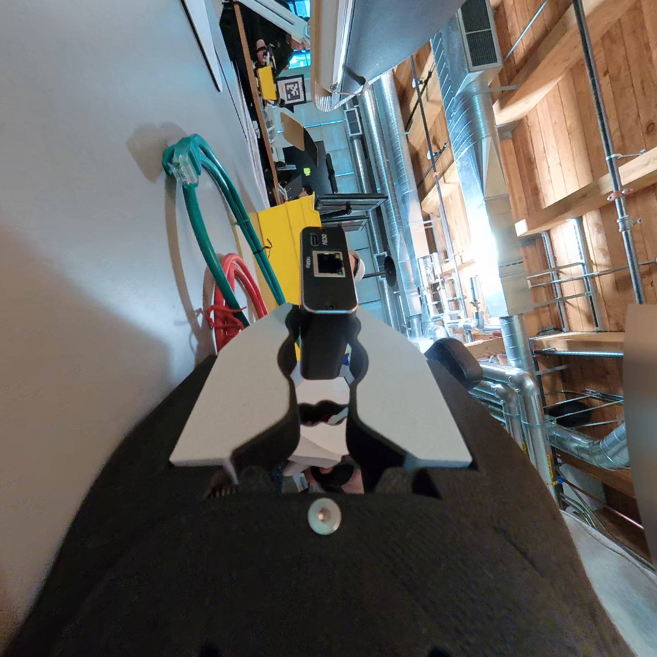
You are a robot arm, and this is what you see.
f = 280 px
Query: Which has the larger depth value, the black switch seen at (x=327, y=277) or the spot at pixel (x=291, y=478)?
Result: spot at pixel (x=291, y=478)
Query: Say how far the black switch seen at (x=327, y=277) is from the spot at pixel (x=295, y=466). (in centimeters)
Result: 14.3
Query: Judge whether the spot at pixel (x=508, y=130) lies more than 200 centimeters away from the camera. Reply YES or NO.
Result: YES
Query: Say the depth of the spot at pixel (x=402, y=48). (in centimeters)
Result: 38.4
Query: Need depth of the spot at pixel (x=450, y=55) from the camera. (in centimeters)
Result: 264.7
